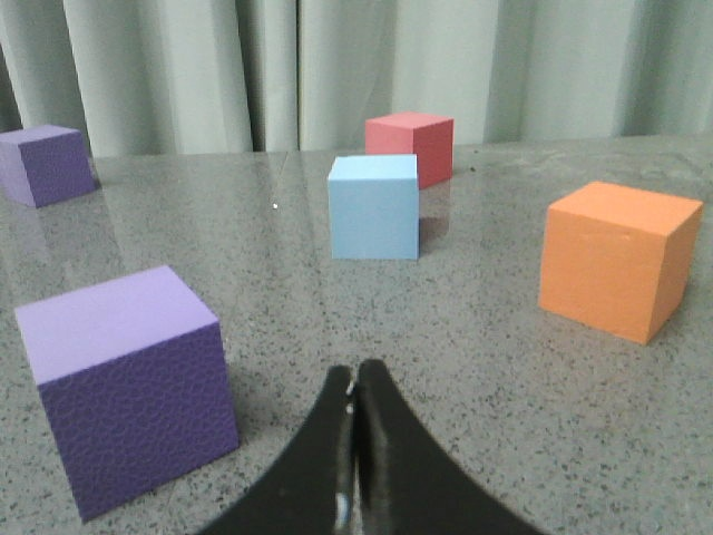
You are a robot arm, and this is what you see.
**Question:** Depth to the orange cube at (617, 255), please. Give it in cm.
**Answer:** 28 centimetres

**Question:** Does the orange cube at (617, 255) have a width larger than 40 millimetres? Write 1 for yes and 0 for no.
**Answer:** 1

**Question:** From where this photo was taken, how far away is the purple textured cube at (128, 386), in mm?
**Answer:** 190 millimetres

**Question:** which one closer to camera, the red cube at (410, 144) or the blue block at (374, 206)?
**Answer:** The blue block

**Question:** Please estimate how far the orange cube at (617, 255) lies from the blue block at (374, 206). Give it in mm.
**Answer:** 157 millimetres

